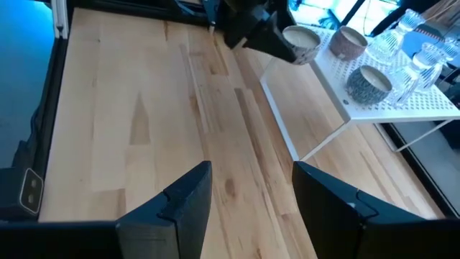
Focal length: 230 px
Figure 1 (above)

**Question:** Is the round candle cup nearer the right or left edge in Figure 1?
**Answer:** right

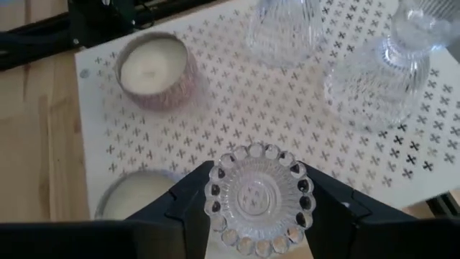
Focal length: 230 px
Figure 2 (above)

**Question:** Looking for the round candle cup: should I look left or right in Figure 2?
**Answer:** left

